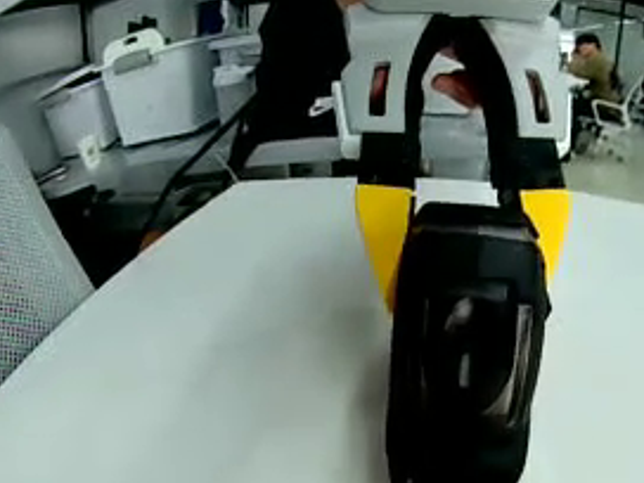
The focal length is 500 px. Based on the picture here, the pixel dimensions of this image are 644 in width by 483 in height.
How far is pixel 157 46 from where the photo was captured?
4.013 feet

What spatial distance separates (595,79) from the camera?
12.617 feet

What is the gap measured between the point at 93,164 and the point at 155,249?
1157 millimetres

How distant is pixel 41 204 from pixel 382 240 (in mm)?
284

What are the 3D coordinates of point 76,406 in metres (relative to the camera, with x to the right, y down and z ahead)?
(-0.129, 0.072, 0.226)

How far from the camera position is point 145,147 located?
140.2 centimetres

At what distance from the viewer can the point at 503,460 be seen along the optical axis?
132 millimetres

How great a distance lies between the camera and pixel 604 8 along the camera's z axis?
4774mm

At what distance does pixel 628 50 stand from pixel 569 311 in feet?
19.620

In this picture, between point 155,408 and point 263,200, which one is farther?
point 263,200

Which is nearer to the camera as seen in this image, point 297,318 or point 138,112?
point 297,318

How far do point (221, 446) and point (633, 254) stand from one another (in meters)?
0.323

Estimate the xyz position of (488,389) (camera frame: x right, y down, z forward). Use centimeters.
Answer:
(4.6, 4.1, 13.0)

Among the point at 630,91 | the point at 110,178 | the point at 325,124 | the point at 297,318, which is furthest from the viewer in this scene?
the point at 630,91

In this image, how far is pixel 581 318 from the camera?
0.250 metres

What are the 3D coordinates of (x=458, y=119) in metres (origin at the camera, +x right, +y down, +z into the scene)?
(0.304, -0.302, 1.152)

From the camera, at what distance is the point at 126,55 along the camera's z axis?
1.213 m

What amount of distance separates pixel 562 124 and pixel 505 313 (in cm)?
9.8

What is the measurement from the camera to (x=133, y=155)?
1367mm

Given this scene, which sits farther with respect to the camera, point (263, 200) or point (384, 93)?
point (263, 200)

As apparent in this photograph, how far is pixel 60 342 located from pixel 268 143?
839mm

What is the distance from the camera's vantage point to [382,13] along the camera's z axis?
0.189m

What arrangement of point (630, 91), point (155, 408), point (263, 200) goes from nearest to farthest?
point (155, 408) < point (263, 200) < point (630, 91)
